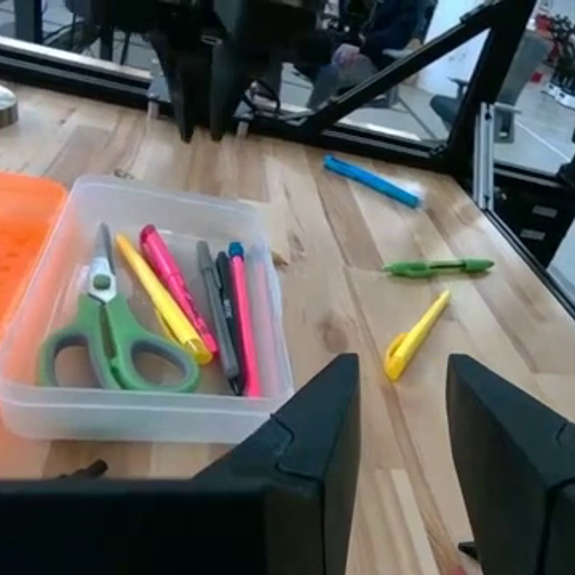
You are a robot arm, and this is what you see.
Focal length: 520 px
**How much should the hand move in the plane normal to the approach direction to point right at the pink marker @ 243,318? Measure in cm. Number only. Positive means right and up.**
[-8.8, -7.6]

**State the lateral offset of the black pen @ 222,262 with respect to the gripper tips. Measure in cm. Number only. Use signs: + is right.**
-11.3

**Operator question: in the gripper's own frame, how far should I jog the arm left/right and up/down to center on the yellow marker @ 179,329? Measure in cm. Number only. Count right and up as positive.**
[-11.8, -6.8]

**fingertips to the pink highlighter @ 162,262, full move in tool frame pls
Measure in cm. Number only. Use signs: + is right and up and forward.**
[-14.6, -4.5, 23.7]

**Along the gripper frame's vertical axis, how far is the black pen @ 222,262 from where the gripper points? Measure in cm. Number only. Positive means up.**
-5.3

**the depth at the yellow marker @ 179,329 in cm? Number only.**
30.1

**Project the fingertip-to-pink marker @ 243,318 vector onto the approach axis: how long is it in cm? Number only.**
21.4

